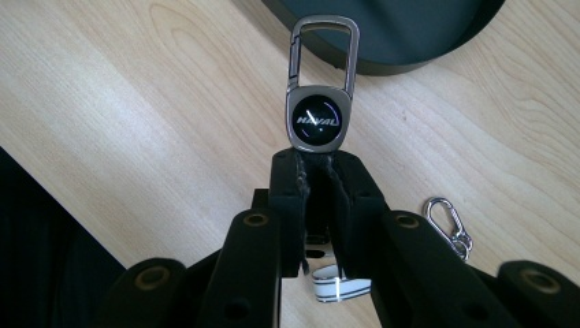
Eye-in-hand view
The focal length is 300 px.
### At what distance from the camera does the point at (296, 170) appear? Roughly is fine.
The depth is 9cm.

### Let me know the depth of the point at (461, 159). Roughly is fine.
I'd say 21cm.

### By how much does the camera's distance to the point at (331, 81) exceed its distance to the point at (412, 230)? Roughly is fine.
My estimate is 14cm.

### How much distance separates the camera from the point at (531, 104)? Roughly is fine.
Somewhere near 21cm.

